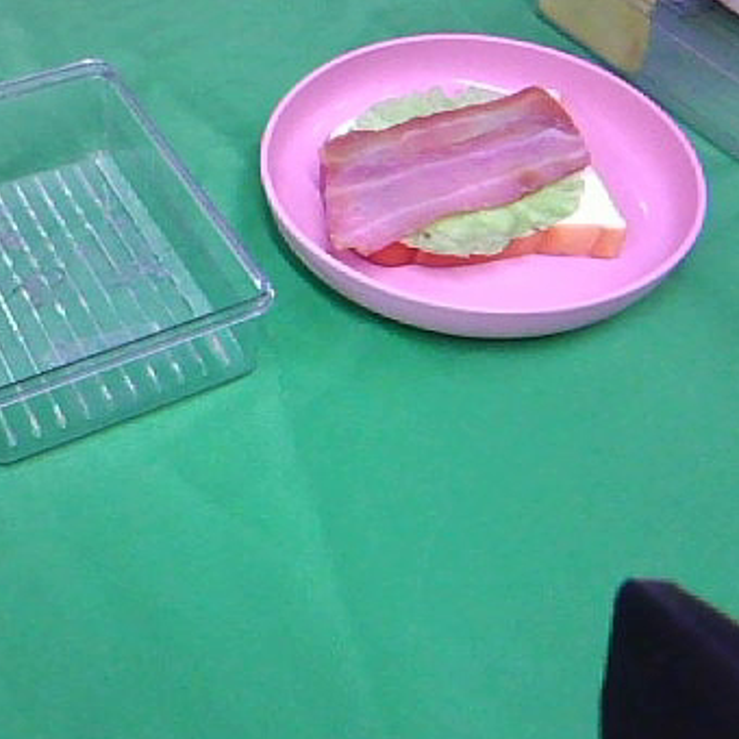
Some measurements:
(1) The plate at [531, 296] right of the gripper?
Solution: Yes.
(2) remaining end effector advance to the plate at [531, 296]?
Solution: Looks like 37.5cm.
